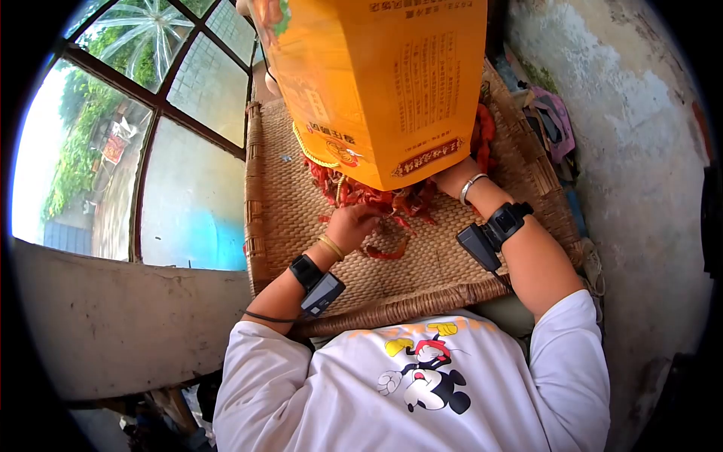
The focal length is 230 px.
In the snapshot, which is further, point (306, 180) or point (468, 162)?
point (306, 180)

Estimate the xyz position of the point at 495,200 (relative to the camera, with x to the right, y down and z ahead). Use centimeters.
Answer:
(15.9, -2.4, 25.3)

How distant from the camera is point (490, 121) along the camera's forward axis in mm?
381

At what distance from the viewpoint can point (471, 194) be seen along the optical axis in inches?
10.73

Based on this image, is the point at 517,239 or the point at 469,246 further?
the point at 469,246

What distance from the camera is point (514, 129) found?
0.333 meters

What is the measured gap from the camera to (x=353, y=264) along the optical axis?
46.7cm

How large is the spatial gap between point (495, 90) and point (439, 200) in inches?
10.18

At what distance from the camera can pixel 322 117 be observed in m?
0.205

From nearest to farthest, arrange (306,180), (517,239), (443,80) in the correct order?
(443,80)
(517,239)
(306,180)

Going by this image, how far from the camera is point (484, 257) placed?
269 millimetres

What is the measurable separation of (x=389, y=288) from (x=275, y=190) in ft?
1.084

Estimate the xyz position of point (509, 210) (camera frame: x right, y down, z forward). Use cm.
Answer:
(17.1, -1.1, 24.2)

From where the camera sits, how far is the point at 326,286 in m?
0.315

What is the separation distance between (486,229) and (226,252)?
2.961 feet

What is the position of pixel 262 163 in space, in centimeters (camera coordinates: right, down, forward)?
(-25.4, -13.6, 51.4)

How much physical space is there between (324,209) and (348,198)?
100 millimetres

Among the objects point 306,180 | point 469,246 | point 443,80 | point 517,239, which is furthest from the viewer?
point 306,180

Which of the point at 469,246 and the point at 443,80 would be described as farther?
the point at 469,246

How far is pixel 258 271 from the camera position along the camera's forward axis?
403 millimetres

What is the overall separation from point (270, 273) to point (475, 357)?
15.04 inches

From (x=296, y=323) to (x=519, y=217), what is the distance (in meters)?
0.369

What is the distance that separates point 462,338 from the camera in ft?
0.766
